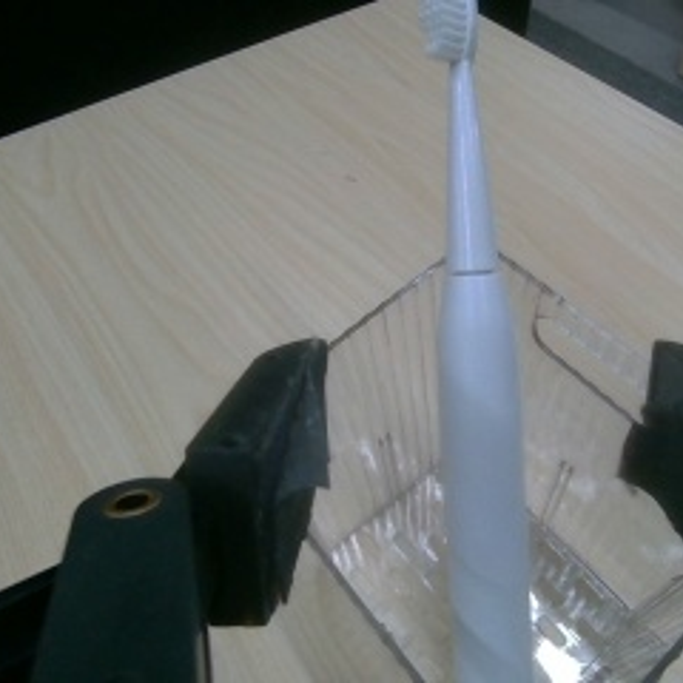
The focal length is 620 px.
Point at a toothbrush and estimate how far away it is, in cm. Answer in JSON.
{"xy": [476, 351], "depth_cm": 16.9}
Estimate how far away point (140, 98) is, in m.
0.440
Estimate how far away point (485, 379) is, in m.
0.169
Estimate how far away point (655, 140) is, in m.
0.402
